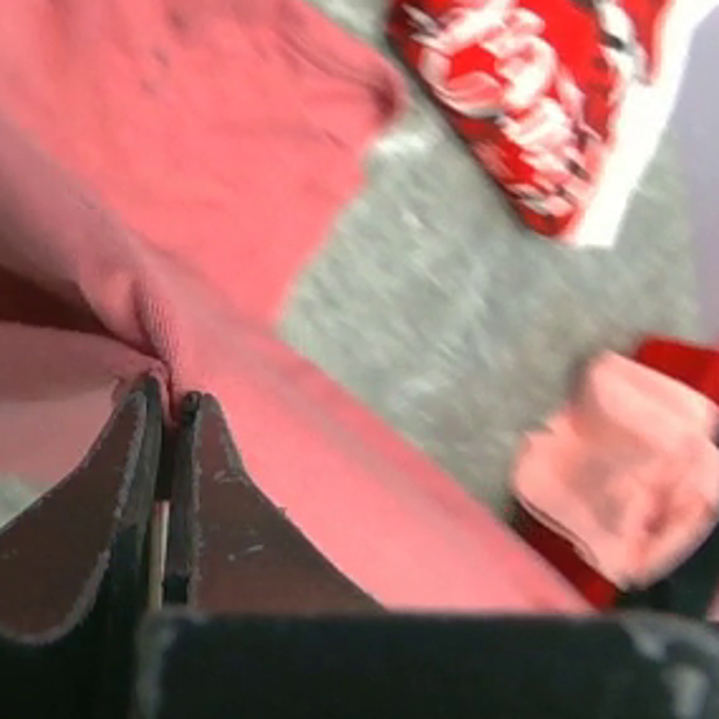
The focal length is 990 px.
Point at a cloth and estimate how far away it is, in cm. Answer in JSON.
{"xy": [629, 473], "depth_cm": 67.7}
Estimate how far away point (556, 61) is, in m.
0.526
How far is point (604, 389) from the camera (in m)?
0.701
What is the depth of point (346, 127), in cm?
44.6
